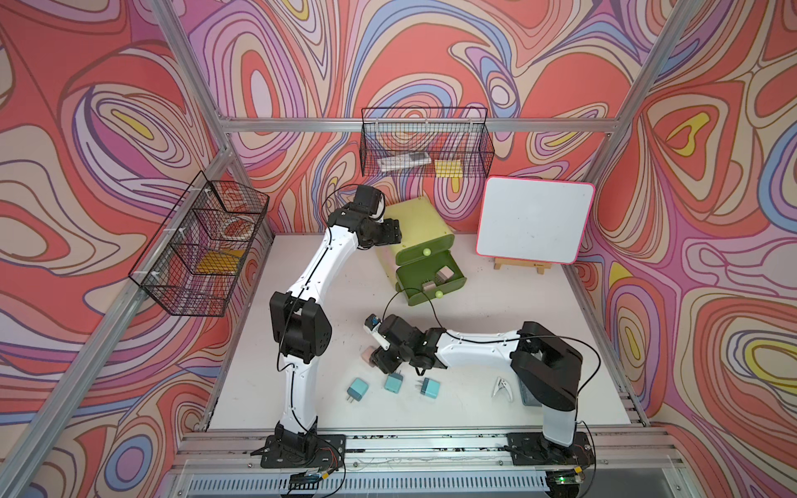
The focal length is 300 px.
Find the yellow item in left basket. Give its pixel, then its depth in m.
(214, 261), 0.728 m
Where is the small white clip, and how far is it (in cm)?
(501, 383), 83.9 cm
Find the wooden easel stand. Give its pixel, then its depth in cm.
(499, 262), 108.5 cm
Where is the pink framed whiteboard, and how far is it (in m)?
(521, 218), 1.027 m
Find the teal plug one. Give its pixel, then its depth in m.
(358, 388), 0.831 m
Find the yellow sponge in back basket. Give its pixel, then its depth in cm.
(453, 165), 91.9 cm
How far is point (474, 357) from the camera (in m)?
0.569
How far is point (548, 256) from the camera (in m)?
1.057
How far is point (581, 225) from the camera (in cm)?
101.9
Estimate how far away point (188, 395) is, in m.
0.798
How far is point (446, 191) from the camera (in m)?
1.124
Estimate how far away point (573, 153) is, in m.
1.002
